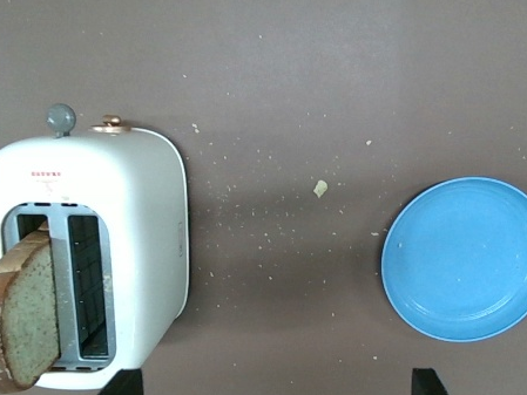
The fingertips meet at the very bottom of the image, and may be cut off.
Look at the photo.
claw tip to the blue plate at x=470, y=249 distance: 0.423 meters.
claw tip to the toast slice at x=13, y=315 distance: 0.258 meters.
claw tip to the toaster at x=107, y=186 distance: 0.261 meters.
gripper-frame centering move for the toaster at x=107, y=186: Left 0.150 meters, up 0.060 meters.
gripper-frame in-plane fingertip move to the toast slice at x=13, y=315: Left 0.202 meters, down 0.031 meters.
